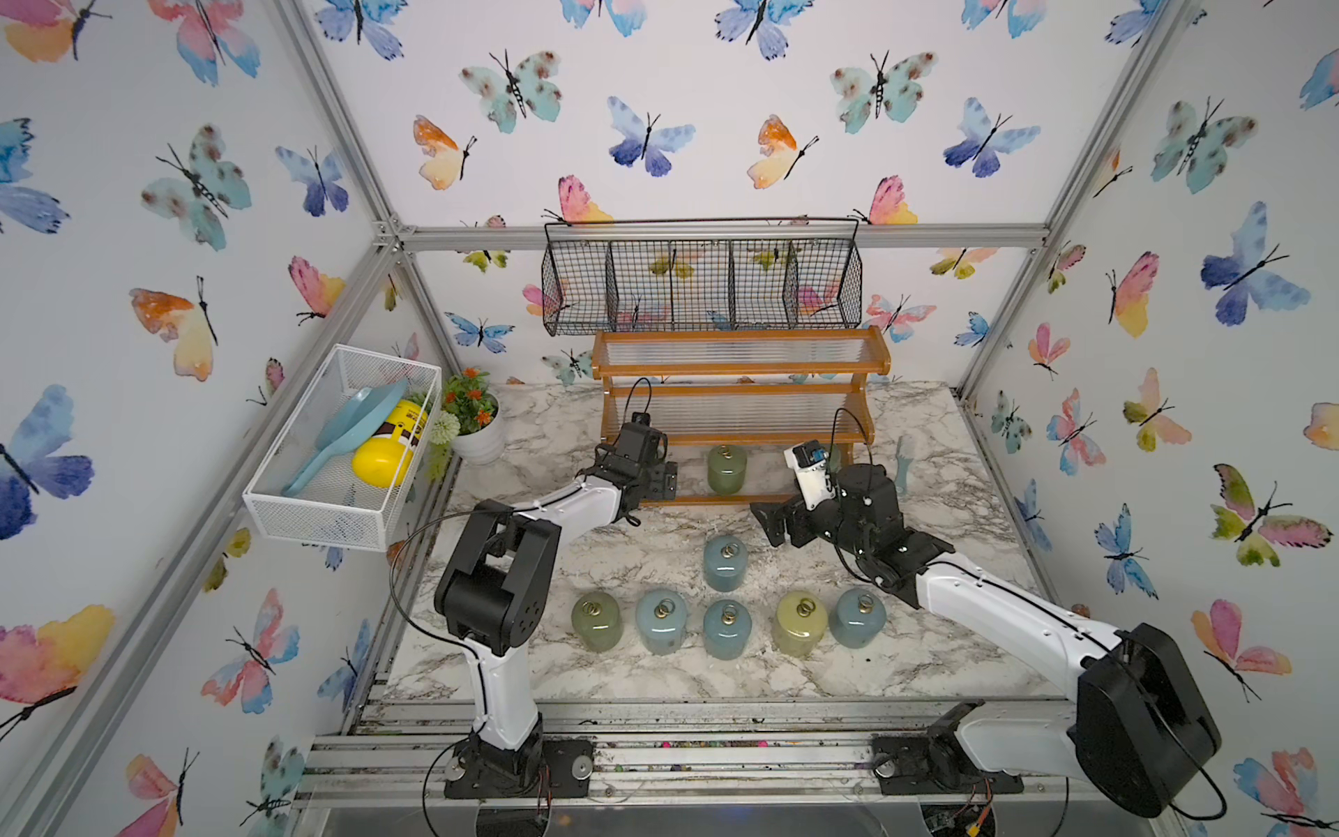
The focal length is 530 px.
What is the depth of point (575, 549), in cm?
98.1
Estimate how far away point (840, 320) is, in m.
0.993
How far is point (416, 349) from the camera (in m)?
1.082
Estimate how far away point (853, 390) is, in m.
1.026
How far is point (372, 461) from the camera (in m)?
0.712
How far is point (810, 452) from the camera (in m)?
0.721
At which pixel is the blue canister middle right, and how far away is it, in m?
(725, 556), 0.873 m
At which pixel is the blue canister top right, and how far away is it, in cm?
(727, 624), 80.3 cm
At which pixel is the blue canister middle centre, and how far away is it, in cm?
(858, 615), 82.2 cm
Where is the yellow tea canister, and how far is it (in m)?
(800, 616), 0.806 m
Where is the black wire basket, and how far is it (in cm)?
(611, 285), 100.8 cm
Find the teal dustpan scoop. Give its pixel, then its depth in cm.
(385, 397), 71.0 cm
